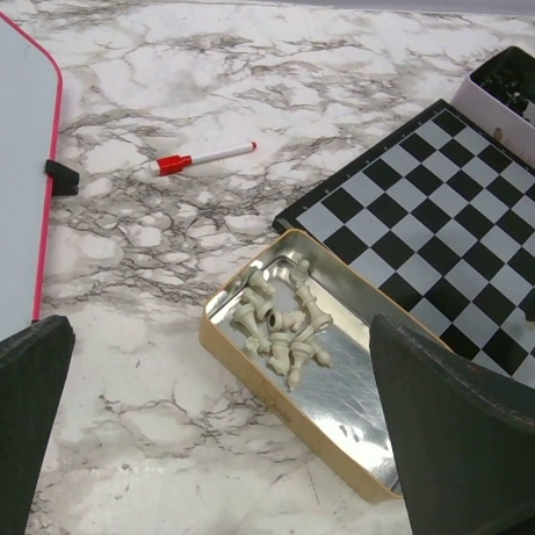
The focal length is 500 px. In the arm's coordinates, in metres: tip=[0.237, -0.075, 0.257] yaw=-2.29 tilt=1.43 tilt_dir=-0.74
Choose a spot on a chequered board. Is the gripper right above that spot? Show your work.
Chequered board: pixel (439, 215)
Going straight down, the gripper lands at: (182, 471)
Offset right in the picture ≈ 0.234 m
Offset up in the picture ≈ 0.235 m
Picture right, in the arm's axes = (cos(yaw), sin(yaw)) = (cos(-2.29), sin(-2.29)) = (-0.659, -0.752)
Picture up, in the arm's axes = (-sin(yaw), cos(yaw)) = (0.752, -0.659)
Move = offset right · picture right + offset up · picture up = 0.234 · (-0.659, -0.752) + 0.235 · (0.752, -0.659) = (0.023, -0.331) m
Target = tip + move = (0.237, -0.075) + (0.023, -0.331) = (0.260, -0.406) m
Distance to move = √(0.023² + (-0.331)²) = 0.332 m
Lined up (within 0.02 m)? 0.332 ≥ 0.02, so no
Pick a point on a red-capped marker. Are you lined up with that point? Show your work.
Red-capped marker: pixel (168, 164)
Going straight down, the gripper lands at: (182, 471)
Offset right in the picture ≈ -0.030 m
Offset up in the picture ≈ 0.270 m
Picture right, in the arm's axes = (cos(yaw), sin(yaw)) = (cos(-2.29), sin(-2.29)) = (-0.659, -0.752)
Picture up, in the arm's axes = (-sin(yaw), cos(yaw)) = (0.752, -0.659)
Move = offset right · picture right + offset up · picture up = -0.030 · (-0.659, -0.752) + 0.270 · (0.752, -0.659) = (0.223, -0.155) m
Target = tip + move = (0.237, -0.075) + (0.223, -0.155) = (0.460, -0.230) m
Distance to move = √(0.223² + (-0.155)²) = 0.272 m
Lined up (within 0.02 m)? 0.272 ≥ 0.02, so no
